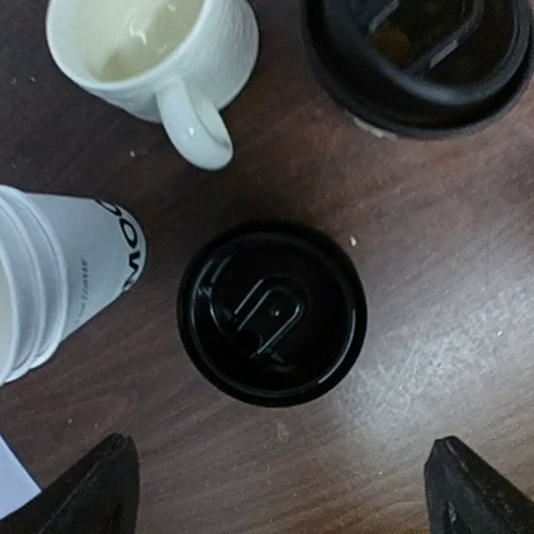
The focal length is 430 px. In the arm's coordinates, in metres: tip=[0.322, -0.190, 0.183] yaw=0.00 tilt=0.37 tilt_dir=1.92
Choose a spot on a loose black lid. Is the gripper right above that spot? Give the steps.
Loose black lid: at (272, 312)
Where the gripper would land: (314, 334)
Offset right in the image: about -0.022 m
Offset up in the image: about 0.009 m
Image right, in the arm's axes = (cos(yaw), sin(yaw)) = (cos(0.00), sin(0.00)) = (1.000, 0.000)
Image up, in the arm's axes = (-sin(yaw), cos(yaw)) = (0.000, 1.000)
Move = offset right * image right + offset up * image up = -0.022 * (1.000, 0.000) + 0.009 * (0.000, 1.000) = (-0.022, 0.009) m
New position = tip + move = (0.322, -0.190) + (-0.022, 0.009) = (0.300, -0.181) m
Distance to move = sqrt((-0.022)^2 + 0.009^2) = 0.024 m
Lined up (within 0.02 m)? 0.024 >= 0.02, so no
